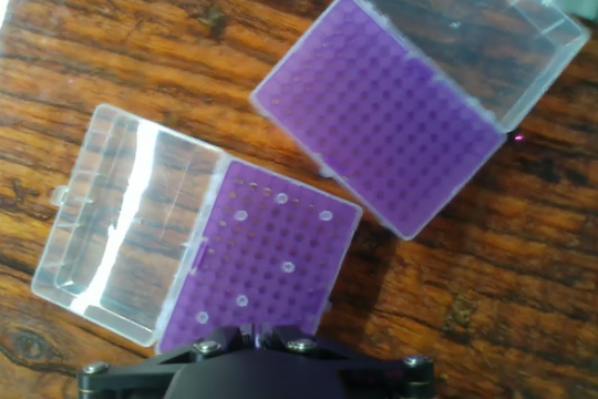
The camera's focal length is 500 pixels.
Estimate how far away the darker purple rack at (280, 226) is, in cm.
28.5
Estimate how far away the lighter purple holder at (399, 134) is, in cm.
28.1
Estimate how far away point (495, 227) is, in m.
0.33
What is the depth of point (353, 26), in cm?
28.0
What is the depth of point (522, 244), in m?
0.33
